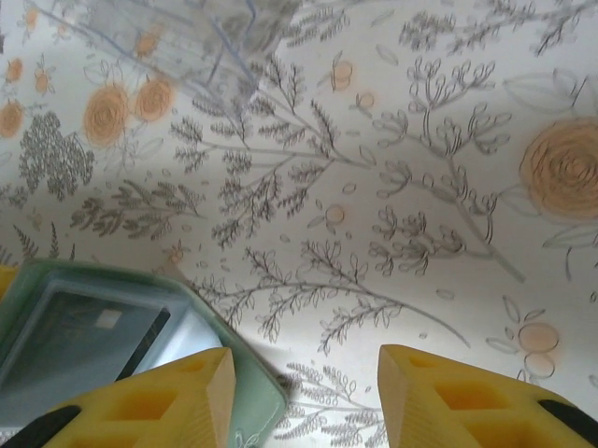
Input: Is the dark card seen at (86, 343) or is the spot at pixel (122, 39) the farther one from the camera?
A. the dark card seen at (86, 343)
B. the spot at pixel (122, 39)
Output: B
